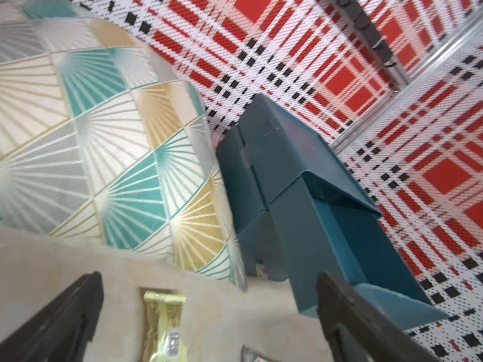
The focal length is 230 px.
The yellow packet at [163, 321] closer than 30 cm to the fingertips? (Y/N)
Answer:
Y.
